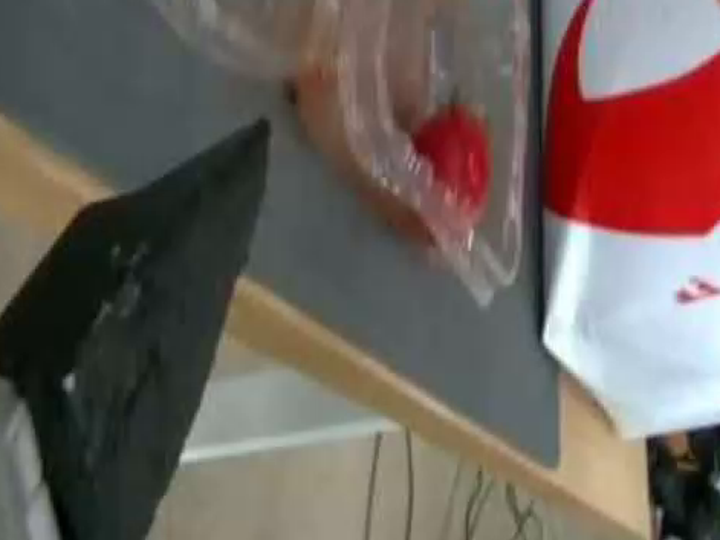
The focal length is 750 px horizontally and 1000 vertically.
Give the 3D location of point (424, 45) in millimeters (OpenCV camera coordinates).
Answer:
(20, -53, 230)

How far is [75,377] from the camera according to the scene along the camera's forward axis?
8.2 cm

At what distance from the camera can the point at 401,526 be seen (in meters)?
1.88

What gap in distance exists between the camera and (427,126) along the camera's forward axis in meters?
0.22

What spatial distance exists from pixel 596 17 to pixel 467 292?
0.14 meters

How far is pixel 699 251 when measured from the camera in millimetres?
292

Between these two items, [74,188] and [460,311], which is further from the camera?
[460,311]

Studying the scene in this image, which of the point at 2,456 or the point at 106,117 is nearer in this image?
the point at 2,456

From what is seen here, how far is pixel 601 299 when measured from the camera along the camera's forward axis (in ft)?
1.03

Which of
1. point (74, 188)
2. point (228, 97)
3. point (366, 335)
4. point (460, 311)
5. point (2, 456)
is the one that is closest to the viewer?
point (2, 456)

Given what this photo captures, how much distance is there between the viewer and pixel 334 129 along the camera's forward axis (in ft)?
0.61

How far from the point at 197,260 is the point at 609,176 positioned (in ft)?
0.81

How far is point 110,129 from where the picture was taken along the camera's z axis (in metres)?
0.14

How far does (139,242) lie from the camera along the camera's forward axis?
9.6cm

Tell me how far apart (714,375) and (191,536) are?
110.1cm

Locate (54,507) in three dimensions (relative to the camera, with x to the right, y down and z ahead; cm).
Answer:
(-3.0, 1.8, 8.4)

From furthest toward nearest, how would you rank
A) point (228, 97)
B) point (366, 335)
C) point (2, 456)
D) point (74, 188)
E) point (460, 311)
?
point (460, 311) → point (366, 335) → point (228, 97) → point (74, 188) → point (2, 456)

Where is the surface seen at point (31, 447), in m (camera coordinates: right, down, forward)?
(-0.032, 0.013, 0.081)

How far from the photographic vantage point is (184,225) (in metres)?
0.10

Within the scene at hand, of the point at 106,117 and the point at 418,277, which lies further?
the point at 418,277

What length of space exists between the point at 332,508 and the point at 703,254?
4.631 feet
